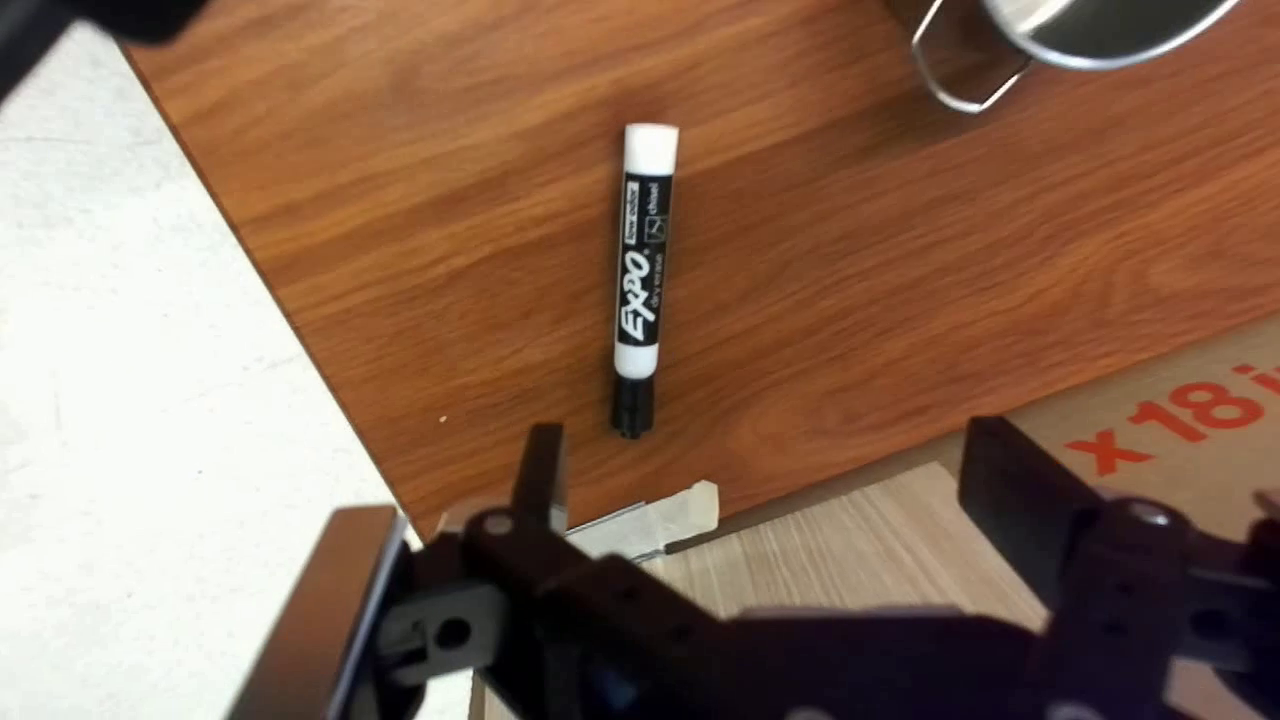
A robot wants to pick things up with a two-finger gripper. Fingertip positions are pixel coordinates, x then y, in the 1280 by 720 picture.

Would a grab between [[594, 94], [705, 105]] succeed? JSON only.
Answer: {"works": false, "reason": "slips"}

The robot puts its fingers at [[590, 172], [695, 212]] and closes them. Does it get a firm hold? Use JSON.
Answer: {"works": true}

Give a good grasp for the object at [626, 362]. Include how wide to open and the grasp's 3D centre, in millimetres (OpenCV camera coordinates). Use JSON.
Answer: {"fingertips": [[587, 289], [687, 292]], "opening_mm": 38, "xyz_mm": [-2, -27, 276]}

